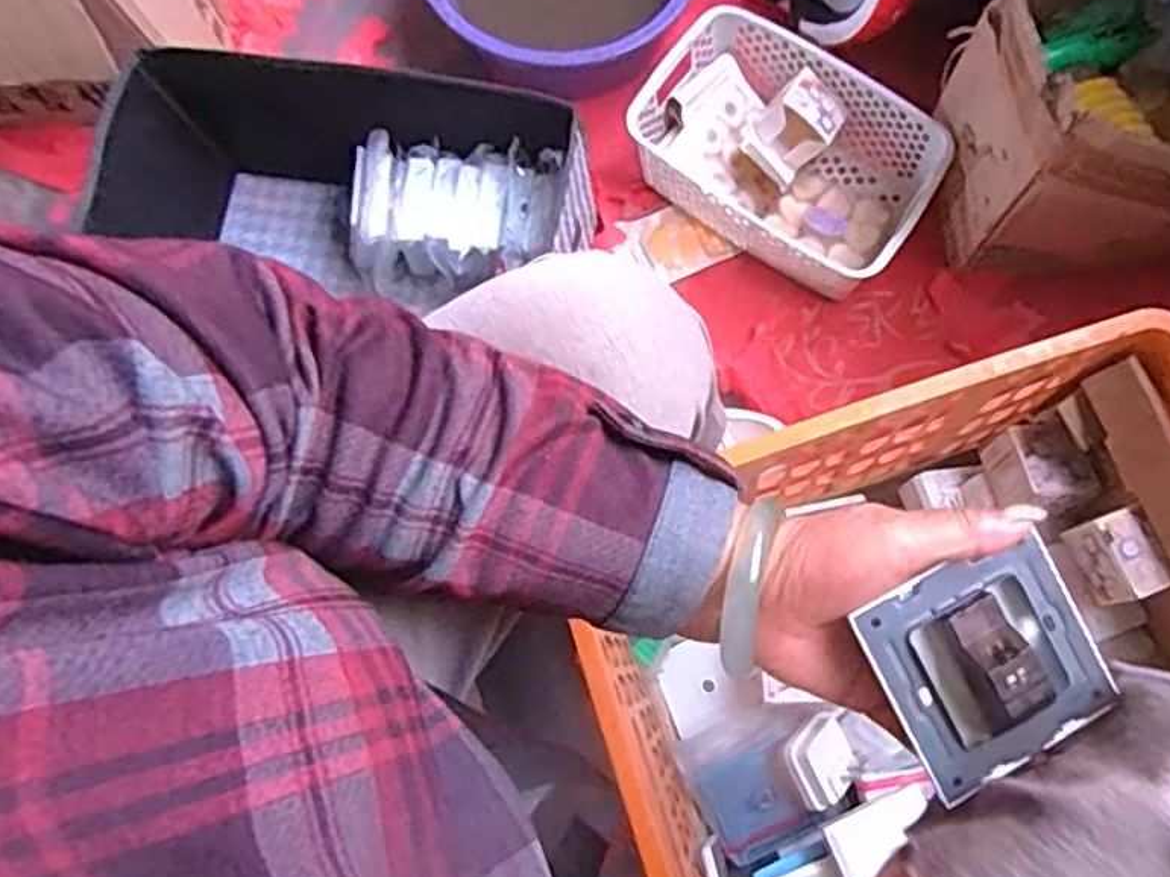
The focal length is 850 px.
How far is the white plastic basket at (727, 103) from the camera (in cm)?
88.6
